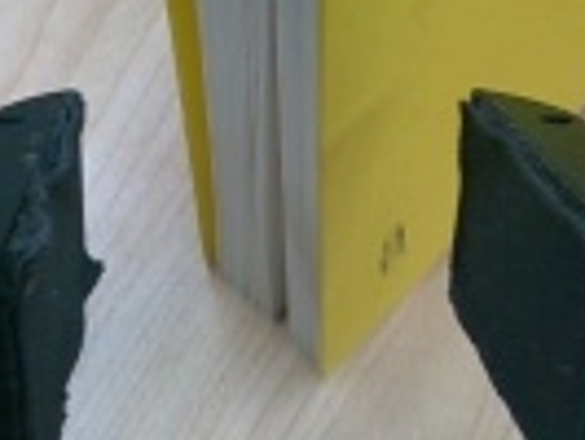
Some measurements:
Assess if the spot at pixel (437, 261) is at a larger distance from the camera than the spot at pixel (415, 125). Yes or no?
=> yes
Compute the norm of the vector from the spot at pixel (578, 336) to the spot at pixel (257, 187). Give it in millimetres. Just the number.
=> 64
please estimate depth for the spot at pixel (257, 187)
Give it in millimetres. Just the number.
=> 136
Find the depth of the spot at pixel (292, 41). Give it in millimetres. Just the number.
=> 107
